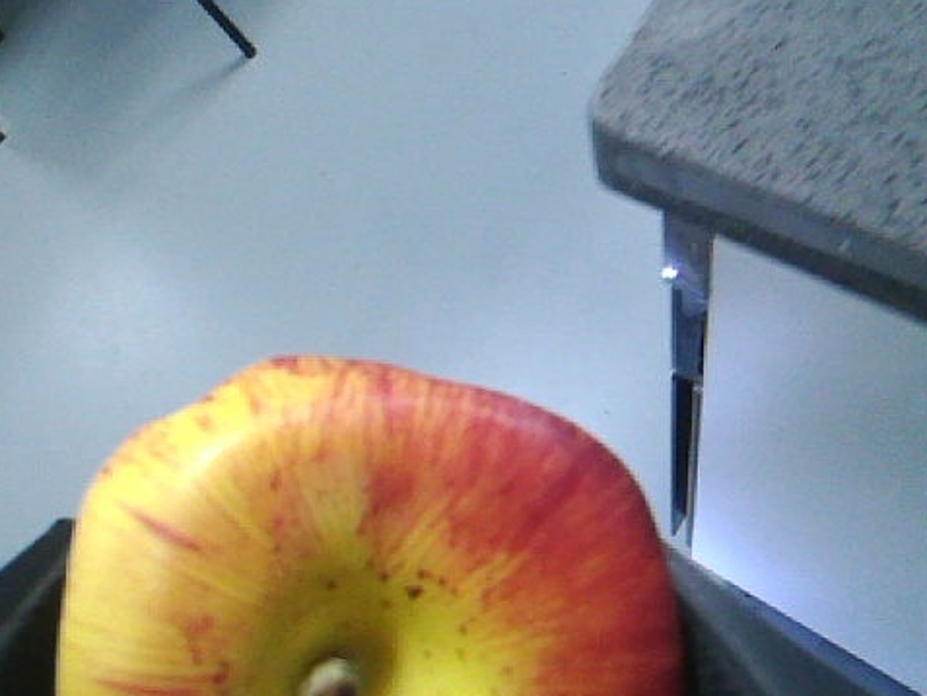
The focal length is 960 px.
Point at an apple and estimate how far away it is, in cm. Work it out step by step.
Position in the image: (372, 605)
Edges: (65, 603), (675, 603)
Size in the image = 675 − 65 = 610 px
Real size ≈ 5.8 cm
Depth = focal length × real size / size in the image = 960 × 5.8 / 610 = 9.1 cm
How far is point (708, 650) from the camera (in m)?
0.089
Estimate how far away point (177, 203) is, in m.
1.442
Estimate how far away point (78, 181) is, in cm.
151.3
